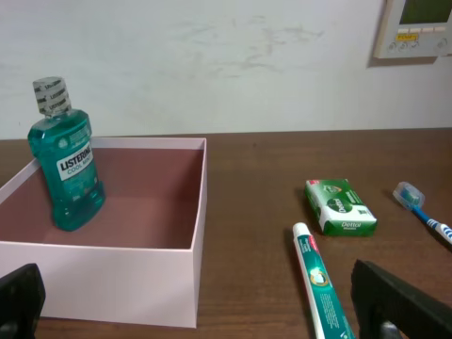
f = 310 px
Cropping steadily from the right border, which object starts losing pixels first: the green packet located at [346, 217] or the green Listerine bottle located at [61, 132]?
the green packet
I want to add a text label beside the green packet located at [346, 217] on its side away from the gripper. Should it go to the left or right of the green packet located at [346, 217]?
right
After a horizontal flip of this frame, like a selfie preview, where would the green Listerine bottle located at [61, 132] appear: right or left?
right
